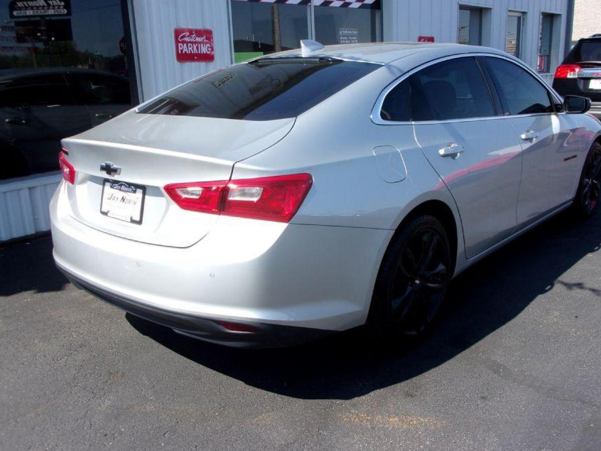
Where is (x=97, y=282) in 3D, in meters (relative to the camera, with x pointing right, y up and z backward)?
(-0.97, -0.27, -2.91)

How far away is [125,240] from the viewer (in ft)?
9.17

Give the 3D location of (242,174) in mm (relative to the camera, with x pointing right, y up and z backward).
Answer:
(-237, 207, -2484)

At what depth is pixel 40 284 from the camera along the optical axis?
440 centimetres

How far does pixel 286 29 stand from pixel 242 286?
21.6 feet

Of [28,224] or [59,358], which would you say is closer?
[59,358]

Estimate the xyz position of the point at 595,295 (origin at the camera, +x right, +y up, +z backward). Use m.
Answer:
(1.98, -0.47, -4.02)

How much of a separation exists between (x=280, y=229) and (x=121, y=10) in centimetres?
468

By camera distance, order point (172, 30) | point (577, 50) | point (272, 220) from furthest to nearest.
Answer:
point (577, 50), point (172, 30), point (272, 220)

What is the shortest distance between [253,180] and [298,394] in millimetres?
1143

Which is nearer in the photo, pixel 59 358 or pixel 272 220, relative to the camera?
pixel 272 220

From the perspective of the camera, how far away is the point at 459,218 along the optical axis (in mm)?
3453

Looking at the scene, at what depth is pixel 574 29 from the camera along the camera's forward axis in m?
44.1

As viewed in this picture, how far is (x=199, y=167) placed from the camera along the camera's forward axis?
8.39ft

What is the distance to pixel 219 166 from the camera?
8.27 feet

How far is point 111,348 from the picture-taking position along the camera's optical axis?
3458 millimetres

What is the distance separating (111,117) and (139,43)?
0.81 metres

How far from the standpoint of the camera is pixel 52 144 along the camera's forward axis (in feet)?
19.0

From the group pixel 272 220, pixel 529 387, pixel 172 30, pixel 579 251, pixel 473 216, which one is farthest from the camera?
pixel 172 30

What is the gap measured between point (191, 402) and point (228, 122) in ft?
4.44

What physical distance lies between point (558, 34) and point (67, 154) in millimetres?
15466

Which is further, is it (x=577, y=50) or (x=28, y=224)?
(x=577, y=50)

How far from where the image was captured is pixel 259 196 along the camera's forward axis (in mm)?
2481
